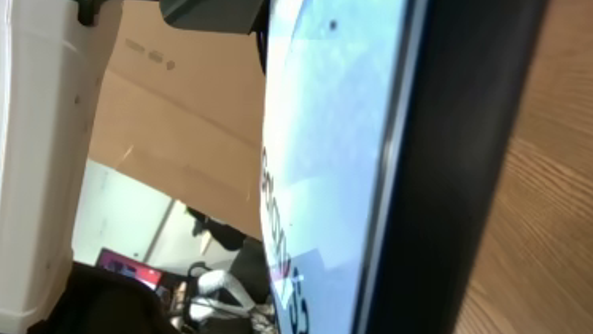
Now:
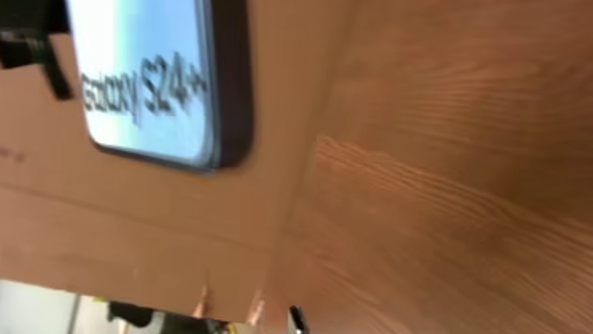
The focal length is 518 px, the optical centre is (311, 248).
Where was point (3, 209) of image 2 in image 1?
[144, 111]
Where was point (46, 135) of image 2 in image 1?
[197, 50]
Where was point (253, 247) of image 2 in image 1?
hidden
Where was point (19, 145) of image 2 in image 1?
[171, 54]
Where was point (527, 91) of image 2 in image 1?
out of view
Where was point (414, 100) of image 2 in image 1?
[581, 94]
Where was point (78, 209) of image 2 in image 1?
[209, 127]
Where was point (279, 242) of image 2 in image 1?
hidden
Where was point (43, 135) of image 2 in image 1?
[195, 49]
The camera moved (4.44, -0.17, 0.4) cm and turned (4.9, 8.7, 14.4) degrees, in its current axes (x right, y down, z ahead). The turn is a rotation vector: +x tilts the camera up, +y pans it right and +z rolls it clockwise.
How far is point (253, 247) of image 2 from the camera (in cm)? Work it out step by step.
Match in image 1: hidden, so can't triangulate
Depth by eye ≈ 96.9 cm
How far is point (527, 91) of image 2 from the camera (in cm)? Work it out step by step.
Match in image 1: out of view, so can't triangulate
Depth by eye ≈ 46.6 cm
